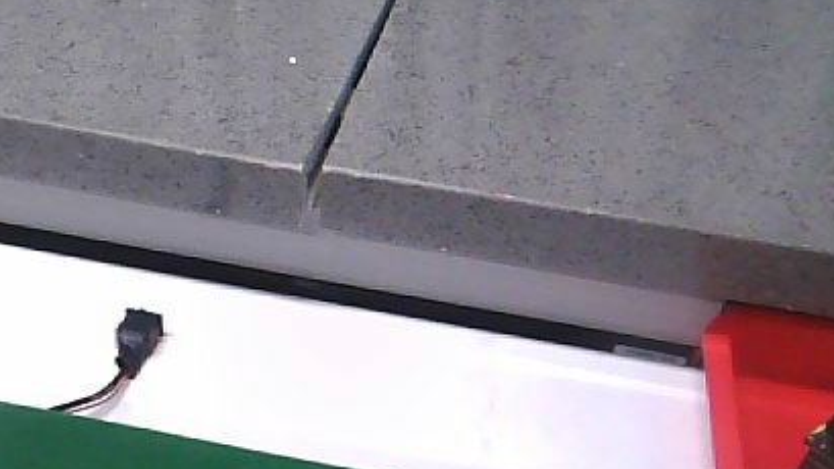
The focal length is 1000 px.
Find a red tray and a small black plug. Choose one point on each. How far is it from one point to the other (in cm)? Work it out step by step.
Red tray: at (775, 363), depth ≈ 52.9 cm
Small black plug: at (141, 333), depth ≈ 53.3 cm
Difference across the image ≈ 33.3 cm
Depth difference = 53.3 − 52.9 = 0.4 cm
Total distance = √(difference across the image² + depth difference²) = √(33.3² + 0.4²) = 33.3 cm
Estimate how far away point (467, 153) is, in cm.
52.3
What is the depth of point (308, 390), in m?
0.53
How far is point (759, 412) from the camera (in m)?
0.52
